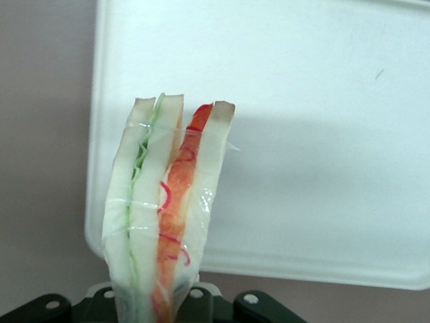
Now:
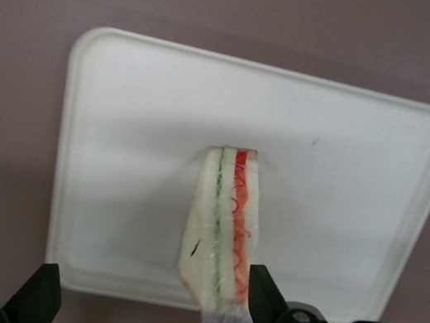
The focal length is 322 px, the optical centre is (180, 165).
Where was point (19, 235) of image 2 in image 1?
[51, 207]
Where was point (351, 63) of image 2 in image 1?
out of view
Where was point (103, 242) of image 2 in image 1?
hidden
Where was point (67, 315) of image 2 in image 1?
hidden
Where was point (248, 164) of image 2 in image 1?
moved
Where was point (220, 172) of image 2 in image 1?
moved
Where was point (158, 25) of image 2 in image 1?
out of view
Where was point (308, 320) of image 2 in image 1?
on the gripper
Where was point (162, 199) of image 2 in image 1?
hidden
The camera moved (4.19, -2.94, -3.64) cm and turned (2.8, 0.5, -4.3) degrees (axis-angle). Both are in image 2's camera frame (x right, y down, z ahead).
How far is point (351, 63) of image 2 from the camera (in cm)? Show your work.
In image 1: out of view, so can't triangulate
Depth by eye ≈ 29.9 cm
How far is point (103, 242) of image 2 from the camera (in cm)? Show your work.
In image 1: hidden, so can't triangulate
Depth by eye ≈ 34.0 cm
